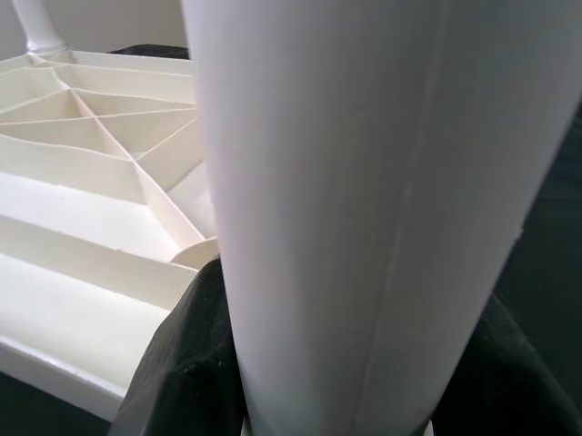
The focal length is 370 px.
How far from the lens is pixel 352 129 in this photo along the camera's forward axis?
0.046 metres

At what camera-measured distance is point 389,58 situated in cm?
4.2

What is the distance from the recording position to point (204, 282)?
67mm

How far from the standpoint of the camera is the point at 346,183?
50 mm

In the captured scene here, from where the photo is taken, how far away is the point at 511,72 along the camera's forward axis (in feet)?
0.141

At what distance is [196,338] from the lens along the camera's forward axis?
58 mm

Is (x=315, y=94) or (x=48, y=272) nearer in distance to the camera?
(x=315, y=94)

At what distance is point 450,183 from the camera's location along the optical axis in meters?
0.049

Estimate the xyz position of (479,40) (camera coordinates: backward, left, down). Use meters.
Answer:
(-0.041, -0.021, -0.019)

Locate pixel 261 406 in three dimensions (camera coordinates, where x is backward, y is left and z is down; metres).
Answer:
(-0.061, 0.005, 0.033)

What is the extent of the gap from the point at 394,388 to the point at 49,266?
0.542 ft

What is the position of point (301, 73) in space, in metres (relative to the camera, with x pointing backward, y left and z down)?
(-0.045, -0.001, -0.017)

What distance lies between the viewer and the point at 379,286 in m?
0.056

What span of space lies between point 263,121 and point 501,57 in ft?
0.097

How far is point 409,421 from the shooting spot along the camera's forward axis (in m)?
0.060

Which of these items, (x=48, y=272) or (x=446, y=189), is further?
(x=48, y=272)

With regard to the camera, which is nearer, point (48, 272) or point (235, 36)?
point (235, 36)

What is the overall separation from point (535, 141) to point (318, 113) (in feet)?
0.097

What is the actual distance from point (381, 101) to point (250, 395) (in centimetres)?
5.1

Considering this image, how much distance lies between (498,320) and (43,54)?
41.2 cm
